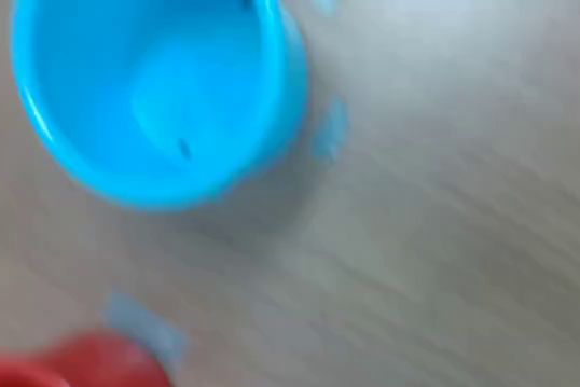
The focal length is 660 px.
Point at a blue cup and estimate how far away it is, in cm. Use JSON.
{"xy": [162, 99], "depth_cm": 29.9}
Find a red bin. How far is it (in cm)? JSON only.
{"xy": [97, 377], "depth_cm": 28.0}
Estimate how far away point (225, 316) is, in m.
0.315
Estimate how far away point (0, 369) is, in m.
0.259
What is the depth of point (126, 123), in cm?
29.3
